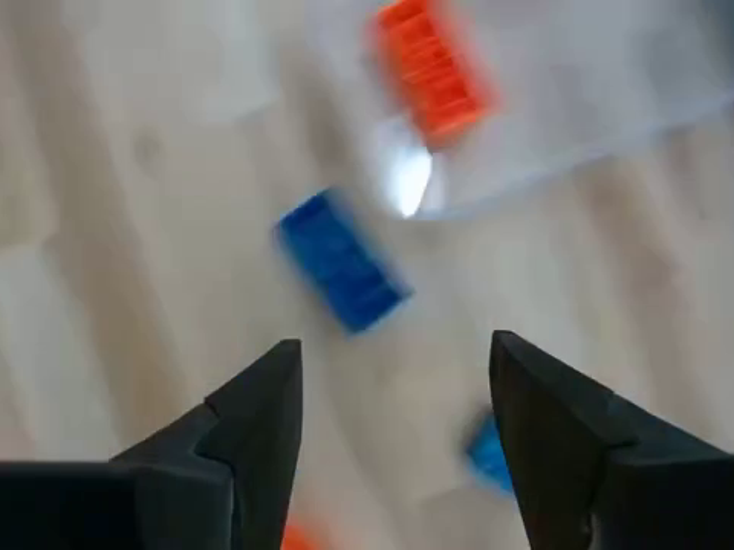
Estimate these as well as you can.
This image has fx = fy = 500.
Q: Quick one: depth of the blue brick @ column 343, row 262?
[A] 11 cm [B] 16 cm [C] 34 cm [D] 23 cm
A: D
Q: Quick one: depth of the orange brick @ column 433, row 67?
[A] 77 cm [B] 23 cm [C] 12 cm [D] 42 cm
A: B
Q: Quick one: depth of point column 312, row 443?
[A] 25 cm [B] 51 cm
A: A
